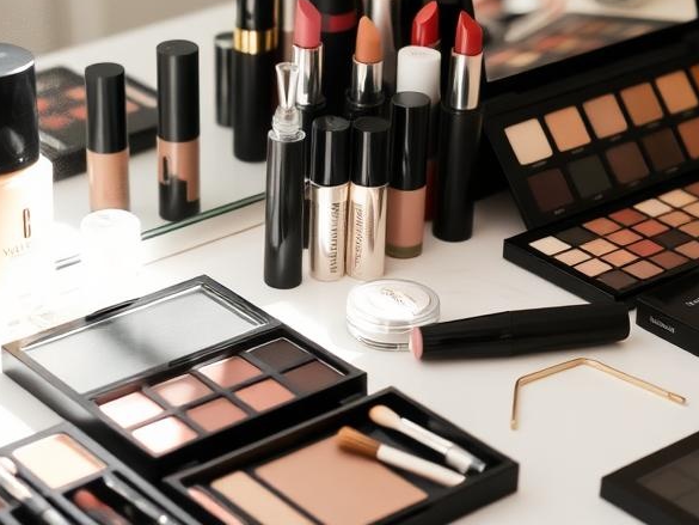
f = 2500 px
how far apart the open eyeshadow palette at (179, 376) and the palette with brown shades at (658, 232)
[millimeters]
I get 239mm.
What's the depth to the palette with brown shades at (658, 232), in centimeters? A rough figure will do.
110cm from the camera.
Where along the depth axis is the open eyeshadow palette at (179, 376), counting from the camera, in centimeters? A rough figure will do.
Approximately 98cm.
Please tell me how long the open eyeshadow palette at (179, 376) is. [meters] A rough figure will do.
I make the open eyeshadow palette at (179, 376) about 0.14m.
